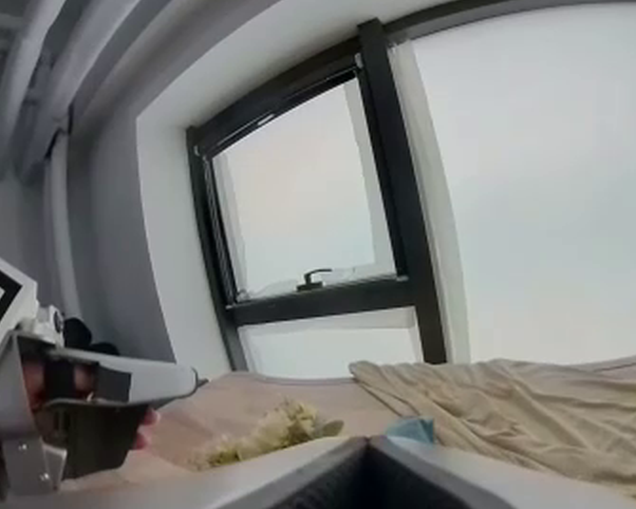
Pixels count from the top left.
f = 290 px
Find the depth of point (205, 405). Give it in centimetres. Leave out the unit.
66.0
Would you say point (198, 395) lies more than 56 cm from where the camera is? Write 1 for yes and 0 for no.
1
Distance between point (302, 405) and point (390, 259) please
Give it in centimetres. Leave out the unit.
64.3
Length of the straight line joining point (198, 395) and point (158, 185)? Give it in centimetres. Leave out the unit.
86.0
Distance from camera to point (390, 259) minus distance to point (223, 420): what is it? Give it in centimetres. Leave out the unit.
39.8
